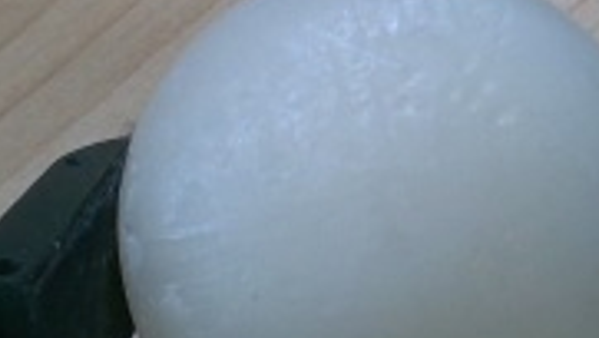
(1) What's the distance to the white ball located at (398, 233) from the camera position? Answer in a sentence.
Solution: The distance from the camera to the white ball located at (398, 233) is 0.070 meters.
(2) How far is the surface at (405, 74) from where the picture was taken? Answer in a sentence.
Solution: The surface at (405, 74) is at a depth of 0.073 meters.
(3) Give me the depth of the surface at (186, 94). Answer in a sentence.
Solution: The depth of the surface at (186, 94) is 0.078 meters.
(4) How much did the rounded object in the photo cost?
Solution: I can't tell its price from a photo.
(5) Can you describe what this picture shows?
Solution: A close-up of a smooth, rounded, whitish object with a slightly shiny, scuffed surface, next to a dark angular part at the left, with a light wood-grain surface behind them.
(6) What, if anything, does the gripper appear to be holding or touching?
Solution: The dark gripper part at the left appears to be touching a rounded whitish object.
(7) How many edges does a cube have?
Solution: A cube has twelve edges.
